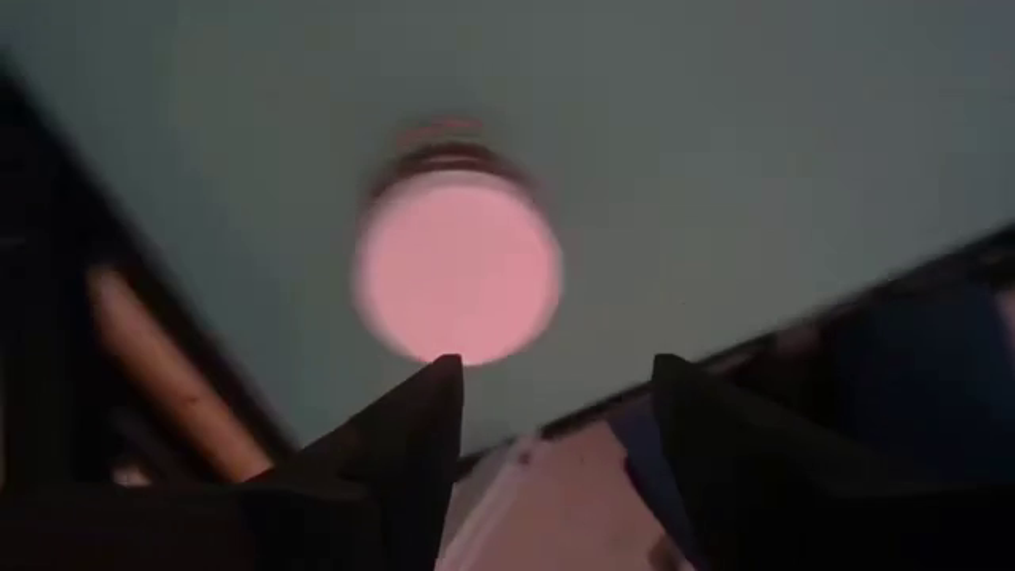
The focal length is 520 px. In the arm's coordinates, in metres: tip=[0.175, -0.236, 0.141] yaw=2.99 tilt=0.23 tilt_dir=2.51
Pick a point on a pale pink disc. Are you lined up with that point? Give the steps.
Pale pink disc: pixel (455, 276)
Going straight down, the gripper lands at: (530, 318)
Error right in the picture ≈ -0.018 m
Error up in the picture ≈ 0.014 m
Picture right, in the arm's axes = (cos(yaw), sin(yaw)) = (cos(2.99), sin(2.99)) = (-0.989, 0.151)
Picture up, in the arm's axes = (-sin(yaw), cos(yaw)) = (-0.151, -0.989)
Move = error right * picture right + error up * picture up = -0.018 * (-0.989, 0.151) + 0.014 * (-0.151, -0.989) = (0.016, -0.017) m
Goal = tip + move = (0.175, -0.236) + (0.016, -0.017) = (0.191, -0.253) m
Length of the move = sqrt(0.016^2 + (-0.017)^2) = 0.023 m
Lined up (within 0.02 m)? 0.023 >= 0.02, so no
